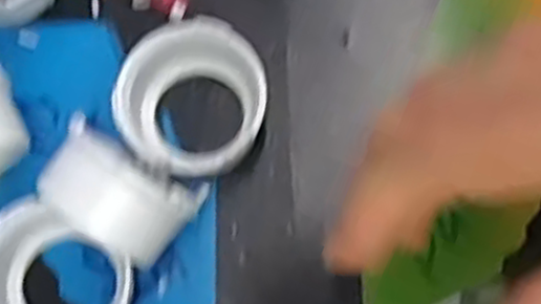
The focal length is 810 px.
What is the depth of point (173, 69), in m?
0.288
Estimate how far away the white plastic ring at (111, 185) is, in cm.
28.3
